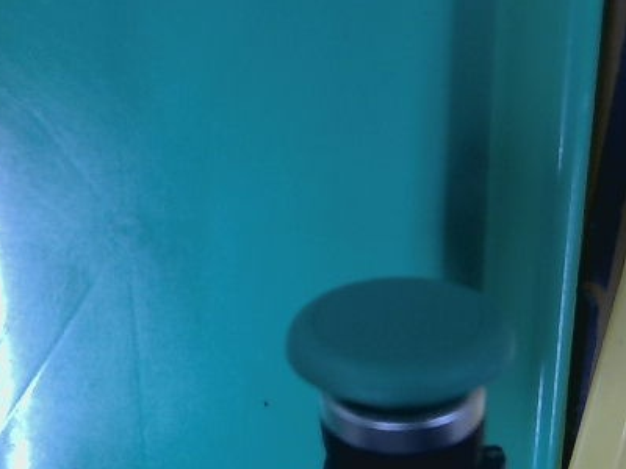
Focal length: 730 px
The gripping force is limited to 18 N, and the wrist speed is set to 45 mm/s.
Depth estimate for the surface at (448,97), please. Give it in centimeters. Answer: It's roughly 20 cm from the lens.
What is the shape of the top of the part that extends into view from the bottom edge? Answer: Rounded, like a flattened disc
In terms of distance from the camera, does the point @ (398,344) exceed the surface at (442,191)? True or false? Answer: false
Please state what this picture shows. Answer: The picture shows a dark, round-topped part with a metallic band in front of a glossy teal surface, which appears to be a tray or bin.
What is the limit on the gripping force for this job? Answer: The gripping force is limited to 18 N.
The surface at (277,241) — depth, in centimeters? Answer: I'd estimate 22 cm.
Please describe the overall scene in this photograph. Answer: The view is dominated by a smooth teal surface with a raised edge along the right side. A dark, rounded part with a silvery band beneath it extends into view from the bottom. Bright glare and faint creases or scratches are visible on the left.
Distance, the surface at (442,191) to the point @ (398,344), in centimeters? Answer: Looks like 9 cm.
